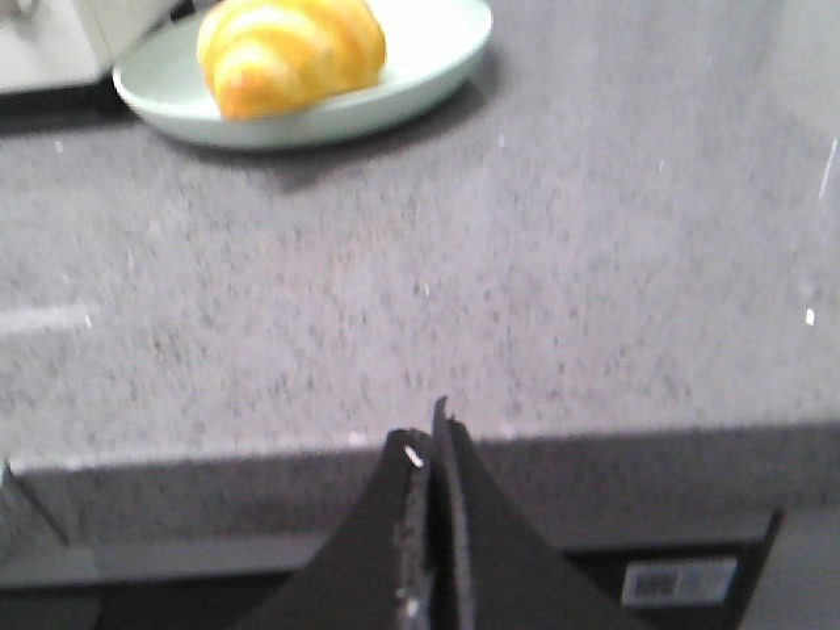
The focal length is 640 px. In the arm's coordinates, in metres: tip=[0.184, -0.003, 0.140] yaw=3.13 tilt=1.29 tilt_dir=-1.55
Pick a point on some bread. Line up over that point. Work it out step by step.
Bread: at (272, 55)
Spot straight below the gripper: (454, 579)
Offset right in the image ≈ -0.054 m
Offset up in the image ≈ 0.178 m
Image right, in the arm's axes = (cos(yaw), sin(yaw)) = (cos(3.13), sin(3.13)) = (-1.000, 0.012)
Image up, in the arm's axes = (-sin(yaw), cos(yaw)) = (-0.012, -1.000)
Move = offset right × image right + offset up × image up = -0.054 × (-1.000, 0.012) + 0.178 × (-0.012, -1.000) = (0.052, -0.179) m
Target = tip + move = (0.184, -0.003) + (0.052, -0.179) = (0.236, -0.182) m
Distance to move = √(0.052² + (-0.179)²) = 0.186 m
Already lined up (within 0.02 m)? 0.186 ≥ 0.02, so no
